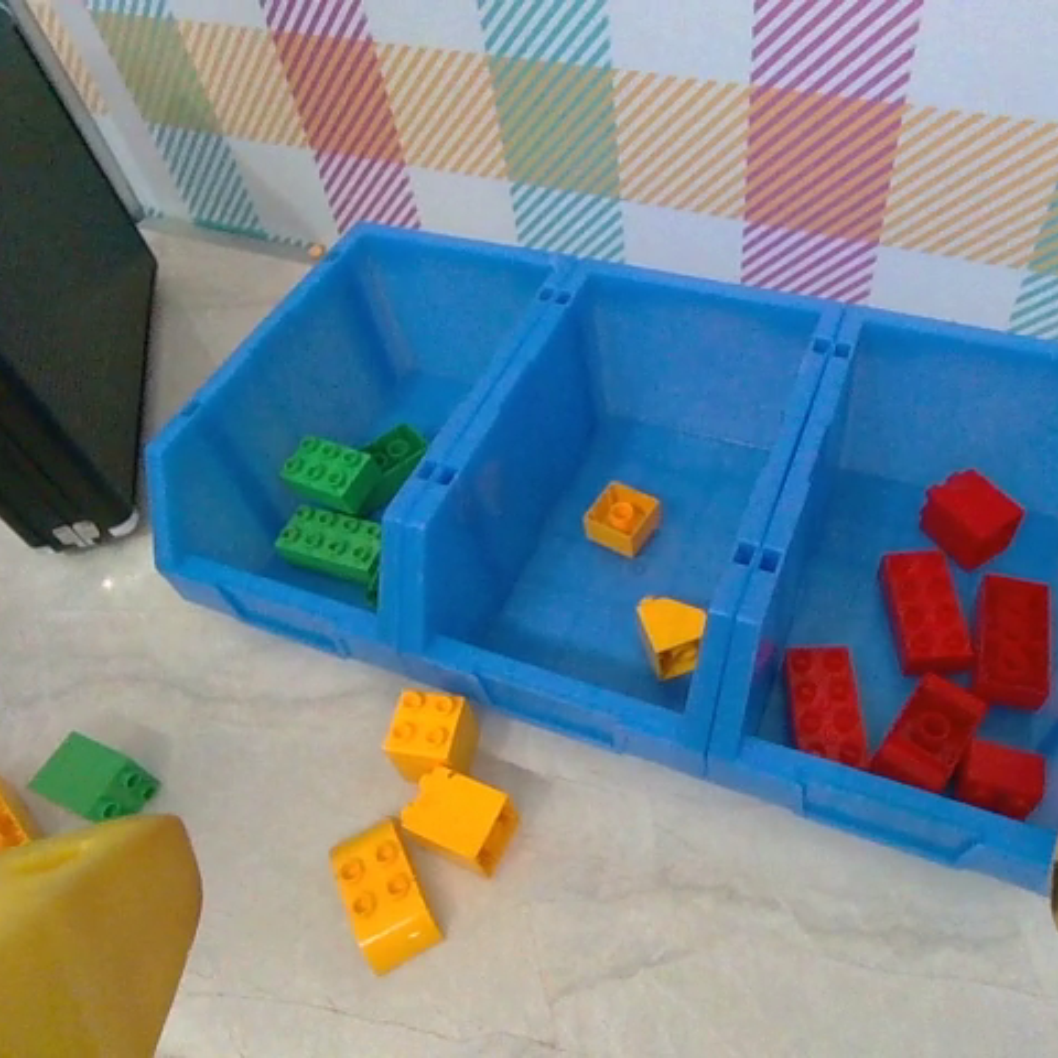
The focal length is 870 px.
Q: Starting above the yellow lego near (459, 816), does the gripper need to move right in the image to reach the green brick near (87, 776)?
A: no
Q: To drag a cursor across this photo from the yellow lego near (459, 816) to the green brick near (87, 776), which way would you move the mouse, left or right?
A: left
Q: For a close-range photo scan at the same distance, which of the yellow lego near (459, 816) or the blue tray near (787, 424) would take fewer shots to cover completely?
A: the yellow lego
